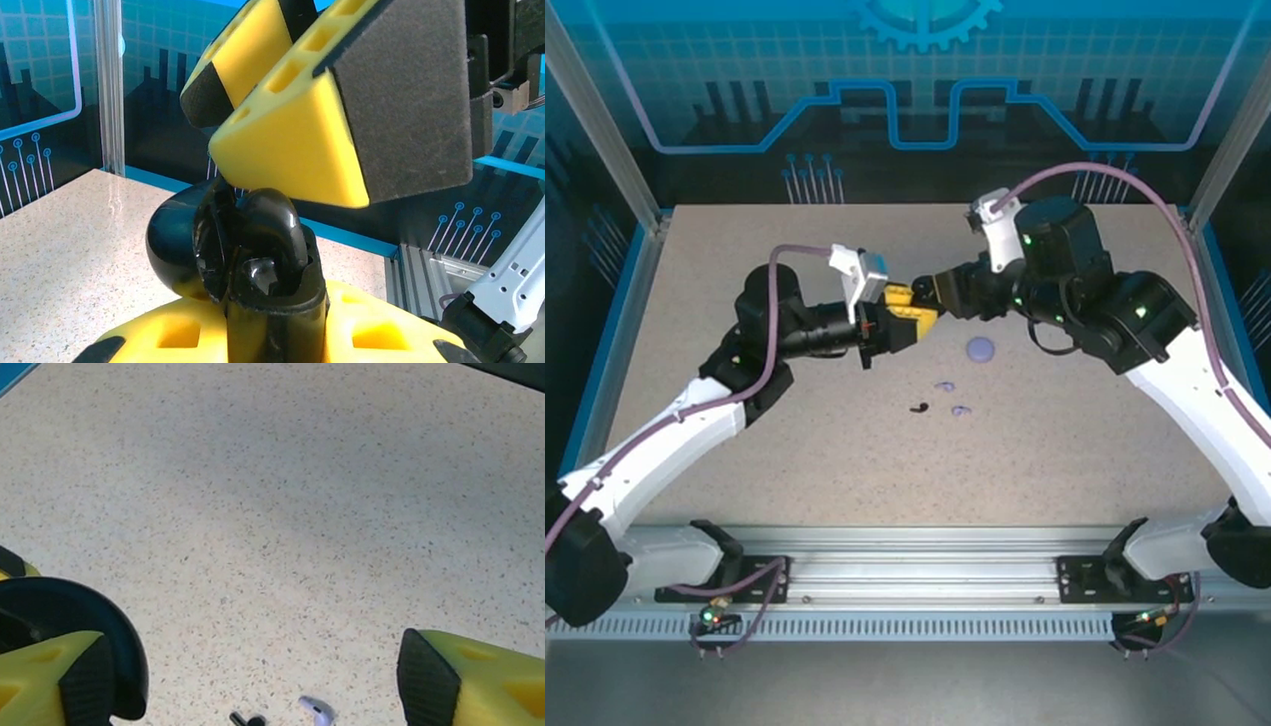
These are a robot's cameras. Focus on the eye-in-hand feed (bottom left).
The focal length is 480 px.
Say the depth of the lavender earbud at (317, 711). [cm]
I'd estimate 41.1 cm.
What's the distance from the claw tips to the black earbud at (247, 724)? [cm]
Around 37.2 cm, I'd say.
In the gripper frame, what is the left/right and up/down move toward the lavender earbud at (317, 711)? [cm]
Slide 5.7 cm to the right and 29.1 cm down.
